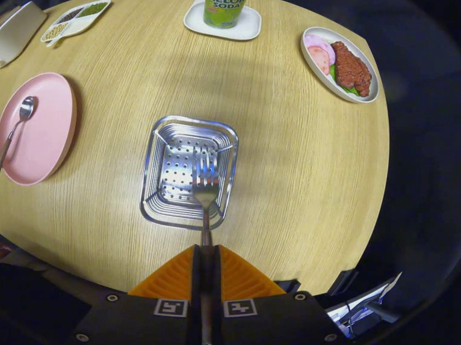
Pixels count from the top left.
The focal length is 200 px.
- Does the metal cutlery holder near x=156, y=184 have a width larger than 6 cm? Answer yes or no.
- yes
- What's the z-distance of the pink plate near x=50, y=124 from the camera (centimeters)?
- 24.2 cm
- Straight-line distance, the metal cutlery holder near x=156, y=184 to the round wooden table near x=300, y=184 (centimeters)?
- 21.1 cm
